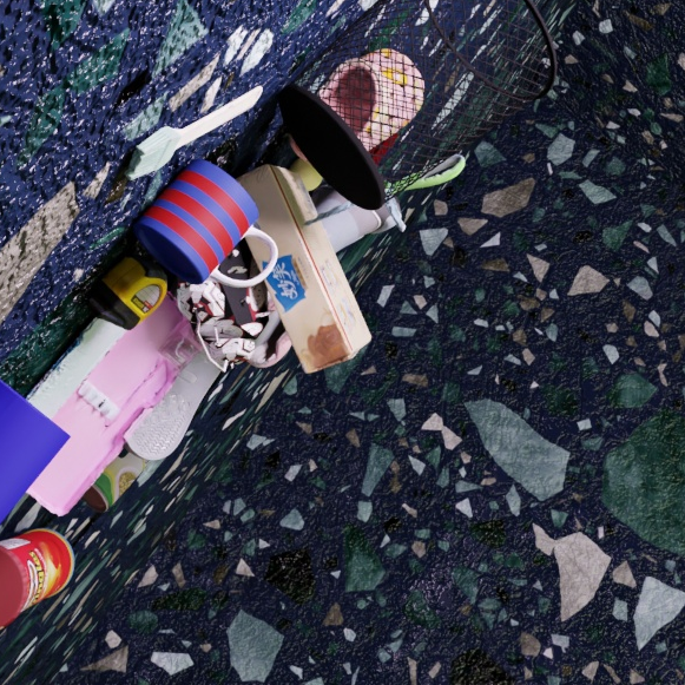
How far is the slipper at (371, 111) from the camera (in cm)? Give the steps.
Edges: (348, 59), (406, 126)
True span across the line of sight ≈ 9.5 cm
Span in pixels = √((406 − 348)² + (126 − 59)²) = 89 px
Focal length ≈ 1080 px
Depth = focal length × true span ÷ span in pixels = 1080 × 9.5 ÷ 89 = 115.3 cm
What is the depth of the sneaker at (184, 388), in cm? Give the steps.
Edges: (211, 281), (146, 460)
True span across the line of sight ≈ 20.2 cm
Span in pixels = √((211 − 146)² + (460 − 281)²) = 190 px
Depth = focal length × true span ÷ span in pixels = 1080 × 20.2 ÷ 190 = 114.8 cm
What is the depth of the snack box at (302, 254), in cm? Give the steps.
Edges: (256, 167), (340, 363)
True span across the line of sight ≈ 22.2 cm
Span in pixels = √((340 − 256)² + (363 − 167)²) = 213 px
Depth = focal length × true span ÷ span in pixels = 1080 × 22.2 ÷ 213 = 112.6 cm
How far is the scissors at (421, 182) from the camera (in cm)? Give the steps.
Edges: (310, 223), (466, 158)
True span across the line of sight ≈ 16.8 cm
Span in pixels = √((466 − 310)² + (223 − 158)²) = 169 px
Depth = focal length × true span ÷ span in pixels = 1080 × 16.8 ÷ 169 = 107.4 cm
